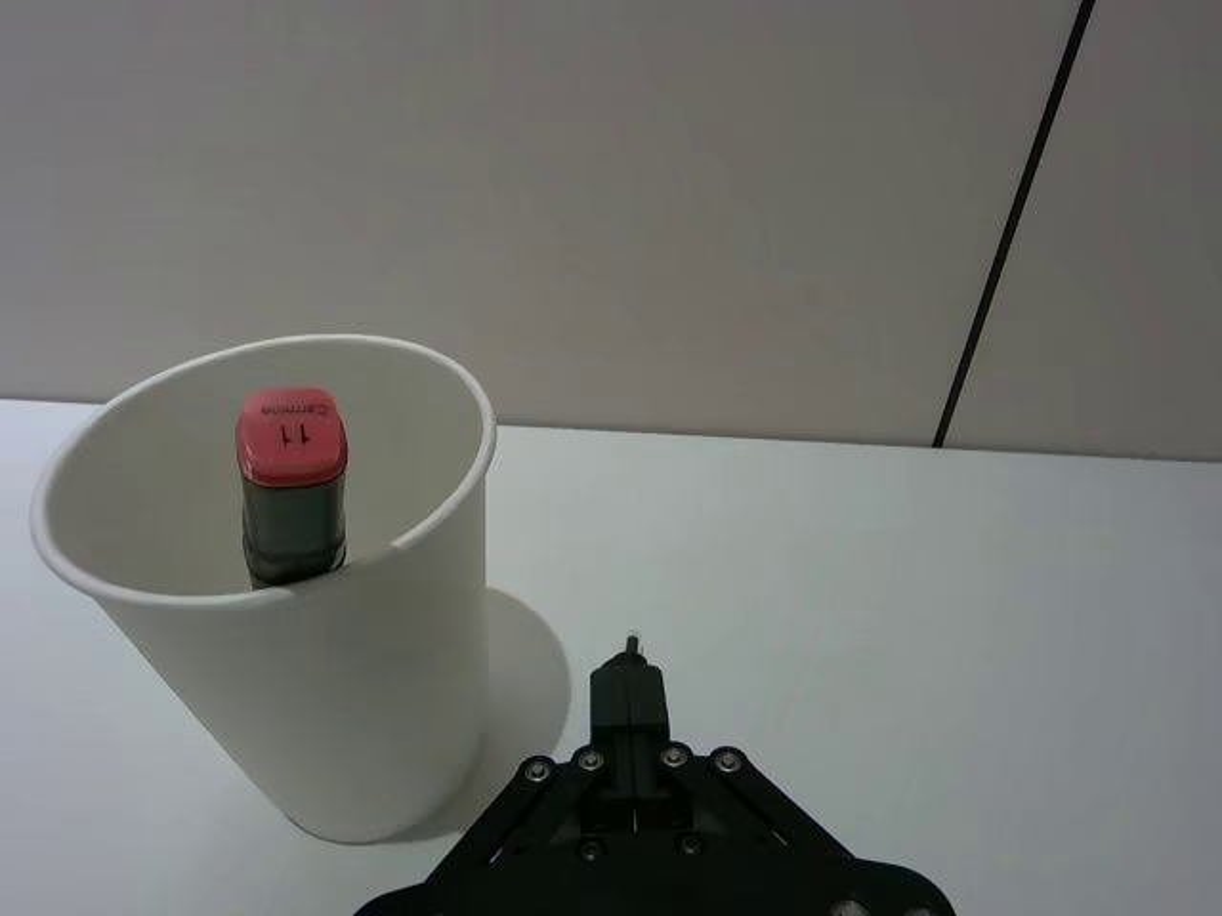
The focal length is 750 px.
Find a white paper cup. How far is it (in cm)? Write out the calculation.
Pixel: (340, 682)
Opposite edges: (178, 694), (488, 400)
Size in pixels = sqrt((488 - 178)^2 + (694 - 400)^2) = 427 px
True size ≈ 8.4 cm
Distance from the camera = focal length * true size / size in pixels = 750 * 8.4 / 427 = 14.8 cm
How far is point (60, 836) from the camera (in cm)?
20.2
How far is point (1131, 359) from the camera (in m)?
0.31
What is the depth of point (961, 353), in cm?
31.6
